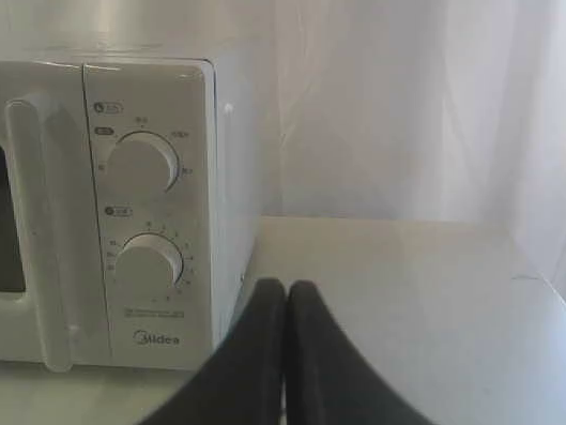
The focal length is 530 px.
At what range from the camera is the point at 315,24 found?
2.243 feet

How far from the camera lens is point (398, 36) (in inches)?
26.94

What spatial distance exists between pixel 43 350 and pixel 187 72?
0.749ft

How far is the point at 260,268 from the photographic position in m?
0.639

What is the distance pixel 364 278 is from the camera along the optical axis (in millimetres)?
620

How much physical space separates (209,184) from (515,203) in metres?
0.558

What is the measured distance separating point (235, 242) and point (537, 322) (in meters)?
0.312

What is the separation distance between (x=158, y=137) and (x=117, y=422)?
0.216 meters

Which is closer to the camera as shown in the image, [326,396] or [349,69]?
[326,396]

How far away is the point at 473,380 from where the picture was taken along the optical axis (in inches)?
17.83

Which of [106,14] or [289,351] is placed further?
[106,14]

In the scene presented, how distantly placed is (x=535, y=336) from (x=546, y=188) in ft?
1.033

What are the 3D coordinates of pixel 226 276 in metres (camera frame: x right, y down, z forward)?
(-0.050, 0.056, 0.466)

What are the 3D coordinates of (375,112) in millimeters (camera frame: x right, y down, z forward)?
(128, -138, 726)

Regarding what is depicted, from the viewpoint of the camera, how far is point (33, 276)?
0.366 m

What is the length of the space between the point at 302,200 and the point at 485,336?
1.133ft

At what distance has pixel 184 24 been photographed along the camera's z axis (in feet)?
2.267

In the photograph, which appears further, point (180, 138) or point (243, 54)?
point (243, 54)

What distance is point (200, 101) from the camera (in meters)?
0.339

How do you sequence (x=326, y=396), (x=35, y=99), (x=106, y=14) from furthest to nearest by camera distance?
(x=106, y=14) → (x=35, y=99) → (x=326, y=396)

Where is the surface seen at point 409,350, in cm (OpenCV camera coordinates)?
(11.5, 12.5, 49.0)

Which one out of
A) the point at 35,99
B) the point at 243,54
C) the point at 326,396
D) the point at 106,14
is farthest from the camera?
the point at 106,14

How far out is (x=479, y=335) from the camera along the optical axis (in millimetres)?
515
